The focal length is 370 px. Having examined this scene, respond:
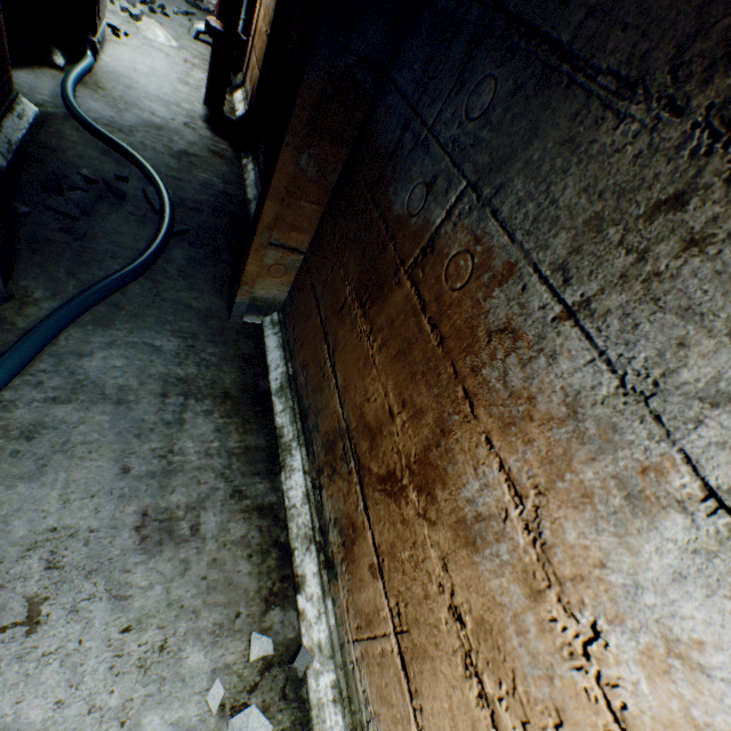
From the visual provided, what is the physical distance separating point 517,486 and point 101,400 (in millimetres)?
1870

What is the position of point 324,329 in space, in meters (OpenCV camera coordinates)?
(-0.20, -0.18, 1.83)

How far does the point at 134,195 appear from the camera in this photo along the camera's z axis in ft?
8.95

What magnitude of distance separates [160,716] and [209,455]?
0.96 meters

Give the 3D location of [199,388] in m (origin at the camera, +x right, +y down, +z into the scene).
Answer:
(-0.92, 0.13, 2.03)

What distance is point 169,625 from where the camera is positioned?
1.39m

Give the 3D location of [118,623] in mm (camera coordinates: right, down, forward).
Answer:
(-899, 937, 1329)

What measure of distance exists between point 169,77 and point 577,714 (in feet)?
19.4

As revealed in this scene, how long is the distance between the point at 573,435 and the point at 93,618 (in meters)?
1.69

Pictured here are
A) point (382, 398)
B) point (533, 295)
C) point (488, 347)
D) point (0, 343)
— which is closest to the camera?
point (533, 295)

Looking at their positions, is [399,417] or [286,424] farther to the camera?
[286,424]

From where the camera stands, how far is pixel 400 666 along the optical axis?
1127mm

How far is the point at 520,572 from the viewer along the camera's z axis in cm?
81

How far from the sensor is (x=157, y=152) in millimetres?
3193

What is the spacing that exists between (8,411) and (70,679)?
1064mm

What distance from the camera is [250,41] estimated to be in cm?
444

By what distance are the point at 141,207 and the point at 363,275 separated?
2.16 meters

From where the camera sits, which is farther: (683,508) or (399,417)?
(399,417)

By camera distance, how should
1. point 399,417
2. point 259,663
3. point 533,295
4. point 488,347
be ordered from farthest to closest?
point 259,663 > point 399,417 > point 488,347 > point 533,295

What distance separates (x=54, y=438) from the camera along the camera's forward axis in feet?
5.18

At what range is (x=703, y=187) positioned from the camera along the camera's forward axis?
591 millimetres

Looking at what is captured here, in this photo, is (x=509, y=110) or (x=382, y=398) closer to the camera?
(x=509, y=110)

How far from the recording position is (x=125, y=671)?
1.27 metres
